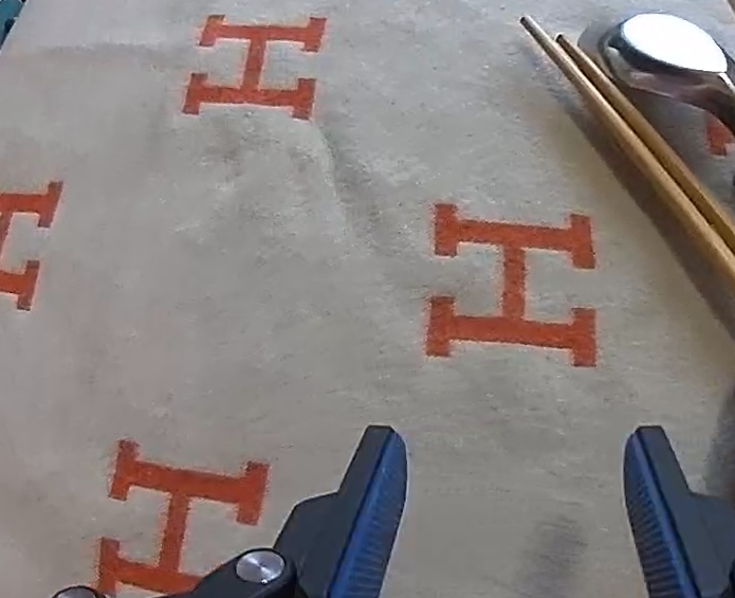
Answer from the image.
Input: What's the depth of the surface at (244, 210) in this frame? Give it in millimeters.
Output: Estimated at 194 millimeters.
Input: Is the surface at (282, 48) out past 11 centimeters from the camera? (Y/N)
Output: Y
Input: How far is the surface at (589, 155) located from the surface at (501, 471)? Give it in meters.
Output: That's roughly 0.099 meters.
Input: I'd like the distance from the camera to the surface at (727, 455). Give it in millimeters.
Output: I'd estimate 152 millimeters.
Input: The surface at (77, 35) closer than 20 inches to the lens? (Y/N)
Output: Y
